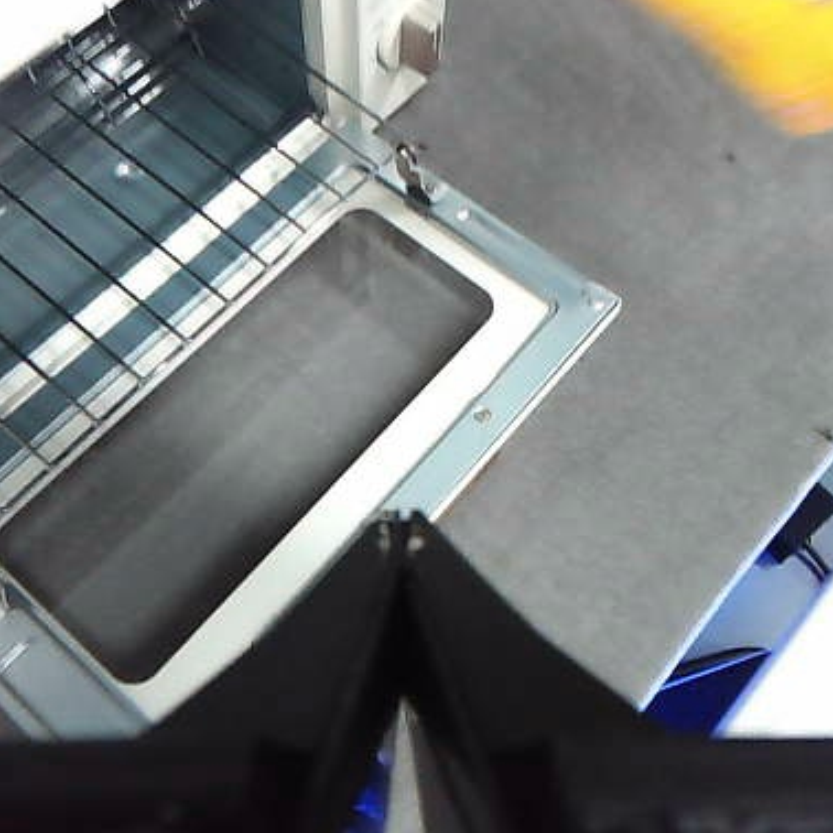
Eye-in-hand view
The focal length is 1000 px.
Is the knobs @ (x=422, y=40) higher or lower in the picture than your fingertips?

Higher.

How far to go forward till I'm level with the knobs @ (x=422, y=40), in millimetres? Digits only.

380

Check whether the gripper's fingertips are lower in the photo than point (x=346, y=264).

Yes.

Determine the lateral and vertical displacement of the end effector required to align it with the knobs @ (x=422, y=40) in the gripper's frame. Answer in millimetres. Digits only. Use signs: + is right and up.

9, 40

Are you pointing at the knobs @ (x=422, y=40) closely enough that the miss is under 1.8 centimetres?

No.

